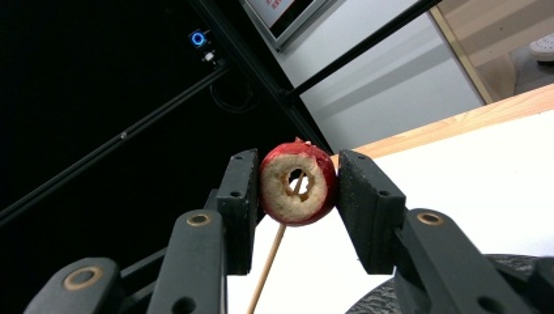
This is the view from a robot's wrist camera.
**What depth would a depth sensor at the camera report for pixel [409, 71]? Report lengths in feet.**
4 feet

**What depth would a depth sensor at the camera report for pixel [384, 117]? Report lengths in feet.**
5 feet

**What depth would a depth sensor at the camera report for pixel [340, 105]? Report lengths in feet.**
5 feet

